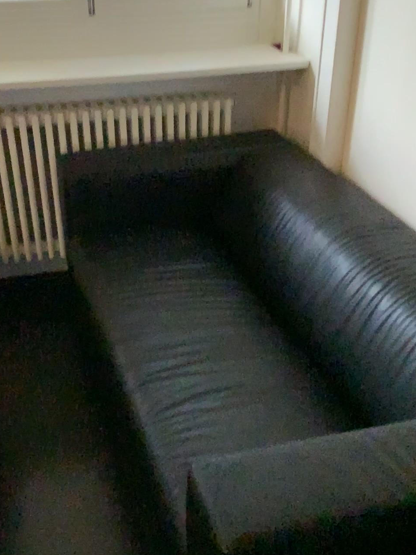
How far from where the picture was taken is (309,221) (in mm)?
1996

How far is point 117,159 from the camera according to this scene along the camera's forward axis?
94.5 inches

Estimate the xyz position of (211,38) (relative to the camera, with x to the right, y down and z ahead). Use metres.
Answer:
(0.01, -0.93, 2.71)

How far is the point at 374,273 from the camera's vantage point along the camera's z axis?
1.74 meters

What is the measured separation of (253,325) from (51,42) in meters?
1.41

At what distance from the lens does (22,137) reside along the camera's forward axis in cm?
259

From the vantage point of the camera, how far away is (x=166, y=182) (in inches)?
97.3

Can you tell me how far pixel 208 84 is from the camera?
9.15ft

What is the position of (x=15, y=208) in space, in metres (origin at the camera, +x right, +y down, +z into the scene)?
(-0.76, -0.27, 2.72)

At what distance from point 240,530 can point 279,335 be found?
888 mm

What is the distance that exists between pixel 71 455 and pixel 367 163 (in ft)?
4.22

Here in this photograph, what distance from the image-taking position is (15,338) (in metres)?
2.55

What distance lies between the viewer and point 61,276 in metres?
2.94

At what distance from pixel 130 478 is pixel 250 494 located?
0.62 metres

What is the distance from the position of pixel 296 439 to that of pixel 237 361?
29 centimetres

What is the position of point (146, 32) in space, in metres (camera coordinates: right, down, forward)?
(-0.24, -0.95, 2.67)

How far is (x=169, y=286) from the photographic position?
2.06 m
